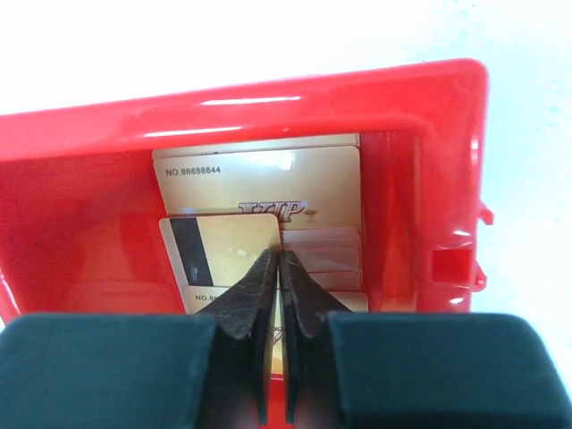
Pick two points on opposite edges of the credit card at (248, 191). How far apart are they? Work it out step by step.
True span ≈ 8.0 cm
Opposite edges: (162, 195), (359, 188)
Span in pixels = √((359 − 162)² + (195 − 188)²) = 197 px
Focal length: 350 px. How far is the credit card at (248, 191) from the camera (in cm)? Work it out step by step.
Depth = focal length × true span ÷ span in pixels = 350 × 8.0 ÷ 197 = 14.2 cm
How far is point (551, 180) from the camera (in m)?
0.122
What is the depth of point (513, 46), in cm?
11.0
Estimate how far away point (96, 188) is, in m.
0.128
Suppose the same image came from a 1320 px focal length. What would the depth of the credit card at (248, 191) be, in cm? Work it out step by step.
Depth = focal length × true span ÷ span in pixels = 1320 × 8.0 ÷ 197 = 53.6 cm
